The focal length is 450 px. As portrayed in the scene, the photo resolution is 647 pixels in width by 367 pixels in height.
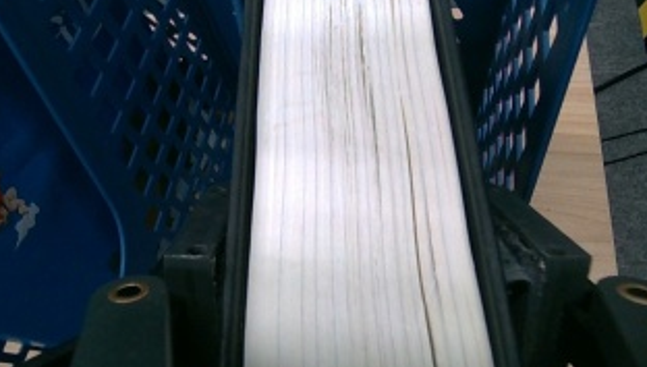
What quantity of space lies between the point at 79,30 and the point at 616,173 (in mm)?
1014

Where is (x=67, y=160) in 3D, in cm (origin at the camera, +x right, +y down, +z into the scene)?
(-12.0, -1.1, 20.7)

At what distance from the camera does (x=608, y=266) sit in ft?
0.862

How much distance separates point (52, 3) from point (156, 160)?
9.0cm

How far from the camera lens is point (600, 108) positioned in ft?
3.225

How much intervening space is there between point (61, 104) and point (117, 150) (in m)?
0.037

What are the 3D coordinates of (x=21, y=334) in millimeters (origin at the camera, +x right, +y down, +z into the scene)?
(-132, 66, 193)

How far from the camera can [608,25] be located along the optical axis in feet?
3.526

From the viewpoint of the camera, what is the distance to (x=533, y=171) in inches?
5.47

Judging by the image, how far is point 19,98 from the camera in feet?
0.587

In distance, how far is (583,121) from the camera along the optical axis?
1.000 ft

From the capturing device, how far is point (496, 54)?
0.217 meters

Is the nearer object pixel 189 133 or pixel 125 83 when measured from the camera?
pixel 125 83

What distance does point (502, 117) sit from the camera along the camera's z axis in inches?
7.26

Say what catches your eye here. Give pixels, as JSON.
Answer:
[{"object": "black book", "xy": [357, 142]}]

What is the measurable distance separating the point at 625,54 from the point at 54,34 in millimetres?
1201

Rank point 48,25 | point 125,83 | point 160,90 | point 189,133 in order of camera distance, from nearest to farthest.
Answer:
1. point 48,25
2. point 125,83
3. point 160,90
4. point 189,133

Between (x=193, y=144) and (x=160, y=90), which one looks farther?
(x=193, y=144)
